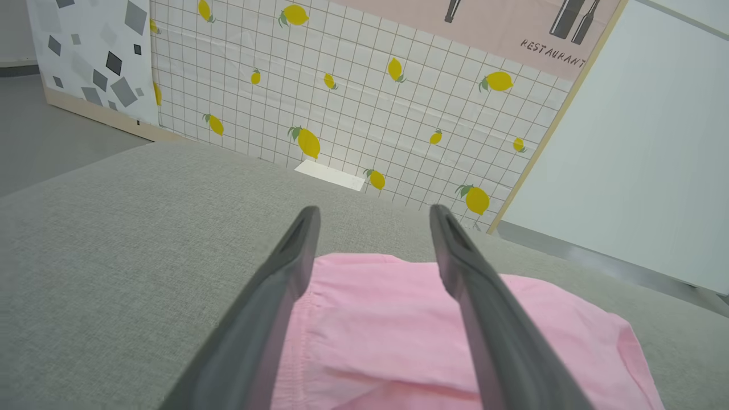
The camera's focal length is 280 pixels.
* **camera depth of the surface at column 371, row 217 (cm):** 37.2
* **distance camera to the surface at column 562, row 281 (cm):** 36.5
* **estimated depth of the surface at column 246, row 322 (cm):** 6.3
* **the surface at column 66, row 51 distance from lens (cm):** 95.2
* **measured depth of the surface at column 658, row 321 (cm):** 34.1
